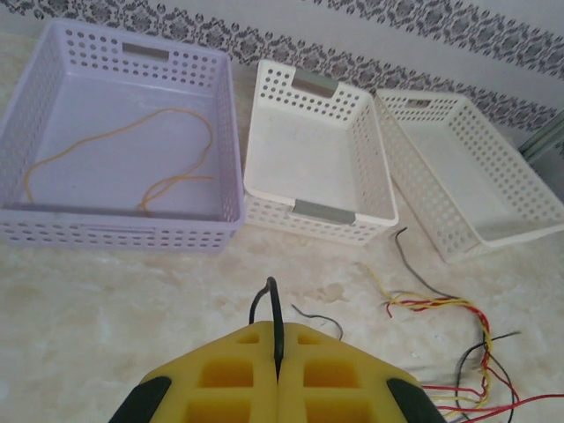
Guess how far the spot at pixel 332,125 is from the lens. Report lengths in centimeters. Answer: 65.8
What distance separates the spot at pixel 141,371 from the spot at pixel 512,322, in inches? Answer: 20.6
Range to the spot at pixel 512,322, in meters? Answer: 0.520
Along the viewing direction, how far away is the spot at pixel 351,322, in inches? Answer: 17.3
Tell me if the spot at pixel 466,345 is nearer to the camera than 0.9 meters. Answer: yes
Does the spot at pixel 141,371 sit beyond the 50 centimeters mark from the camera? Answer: no
